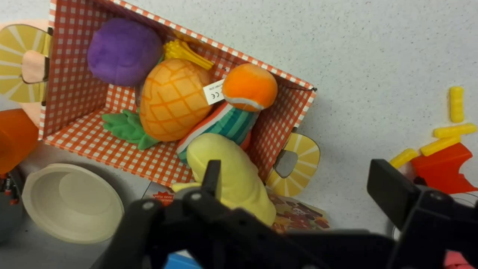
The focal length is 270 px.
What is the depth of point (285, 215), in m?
0.396
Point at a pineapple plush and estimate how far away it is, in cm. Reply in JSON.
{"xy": [173, 101], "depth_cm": 28.3}
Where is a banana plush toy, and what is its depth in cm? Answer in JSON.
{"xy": [239, 179], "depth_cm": 26.8}
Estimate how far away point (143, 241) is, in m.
0.089
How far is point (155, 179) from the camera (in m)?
0.326
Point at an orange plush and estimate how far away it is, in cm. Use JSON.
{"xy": [250, 86], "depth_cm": 24.4}
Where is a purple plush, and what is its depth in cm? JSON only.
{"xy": [125, 52], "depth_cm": 29.6}
